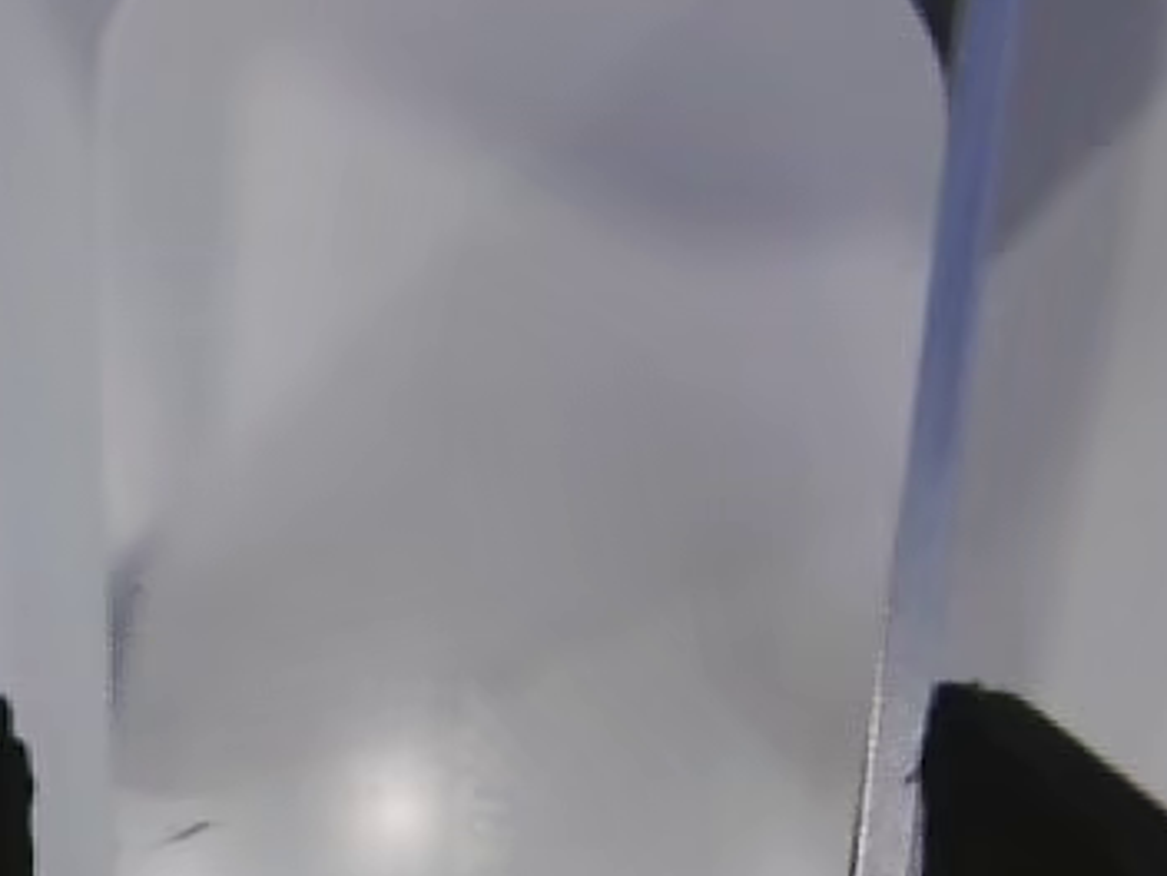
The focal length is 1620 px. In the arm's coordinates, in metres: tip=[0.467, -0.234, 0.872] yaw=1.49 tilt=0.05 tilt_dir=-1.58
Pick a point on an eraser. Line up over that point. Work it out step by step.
Eraser: at (505, 585)
Spot straight below the gripper: (471, 712)
Gap right in the image ≈ 0.002 m
Gap up in the image ≈ 0.011 m
Image right, in the arm's axes = (cos(yaw), sin(yaw)) = (cos(1.49), sin(1.49)) = (0.081, 0.997)
Image up, in the arm's axes = (-sin(yaw), cos(yaw)) = (-0.997, 0.081)
Move = gap right * image right + gap up * image up = 0.002 * (0.081, 0.997) + 0.011 * (-0.997, 0.081) = (-0.011, 0.003) m
Target = tip + move = (0.467, -0.234) + (-0.011, 0.003) = (0.456, -0.231) m
Length of the move = sqrt((-0.011)^2 + 0.003^2) = 0.011 m
Lined up before moving (within 0.02 m)? 0.011 < 0.02, so yes
